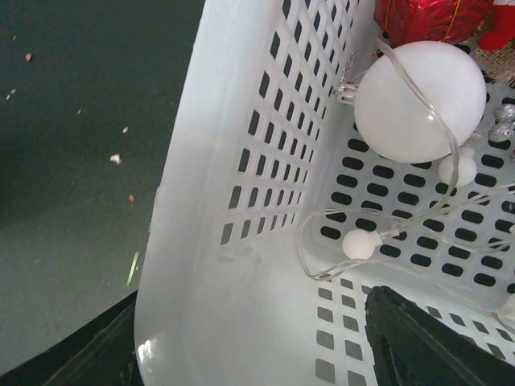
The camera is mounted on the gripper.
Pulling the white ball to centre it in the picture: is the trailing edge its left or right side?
Right

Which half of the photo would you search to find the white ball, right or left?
Right

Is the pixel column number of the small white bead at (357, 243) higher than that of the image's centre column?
Yes

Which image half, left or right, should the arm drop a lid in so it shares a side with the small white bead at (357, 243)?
Right

